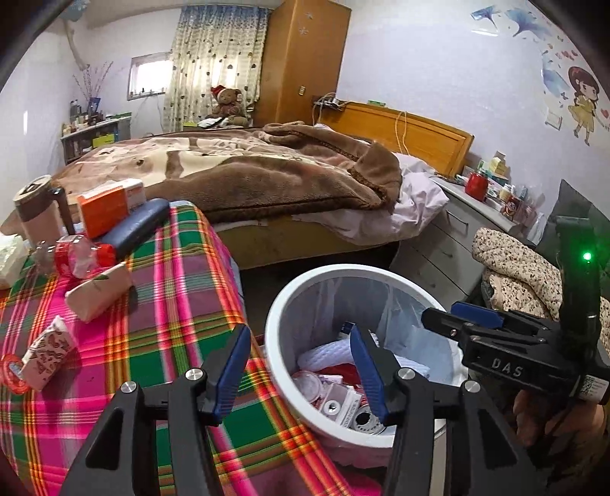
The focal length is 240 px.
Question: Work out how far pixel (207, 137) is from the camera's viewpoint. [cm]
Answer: 137 centimetres

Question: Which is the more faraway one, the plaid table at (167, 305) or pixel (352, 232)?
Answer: pixel (352, 232)

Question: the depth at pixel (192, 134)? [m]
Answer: 1.40 metres

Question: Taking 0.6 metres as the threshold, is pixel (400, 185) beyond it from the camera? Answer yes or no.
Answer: yes

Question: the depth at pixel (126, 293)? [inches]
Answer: 9 inches

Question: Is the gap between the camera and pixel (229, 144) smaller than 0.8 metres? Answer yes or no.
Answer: no

